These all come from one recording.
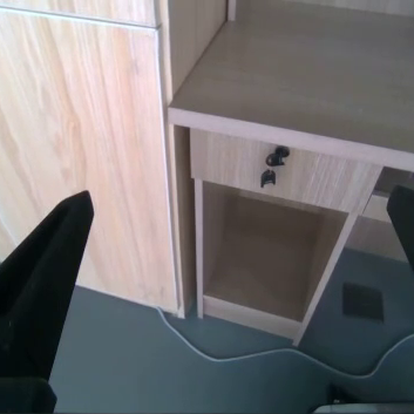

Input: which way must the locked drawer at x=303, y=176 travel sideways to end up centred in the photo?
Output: left
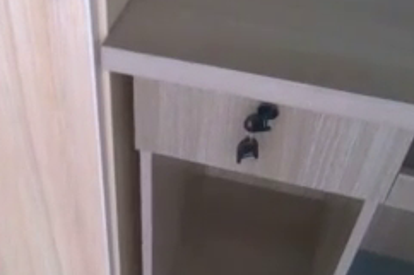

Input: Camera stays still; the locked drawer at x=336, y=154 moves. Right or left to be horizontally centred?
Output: left
